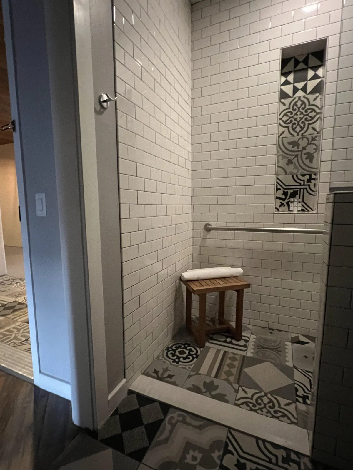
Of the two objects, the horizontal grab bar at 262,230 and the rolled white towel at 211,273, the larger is the horizontal grab bar.
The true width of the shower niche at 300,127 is 0.30 meters.
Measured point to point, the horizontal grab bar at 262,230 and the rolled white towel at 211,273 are 0.47 meters apart.
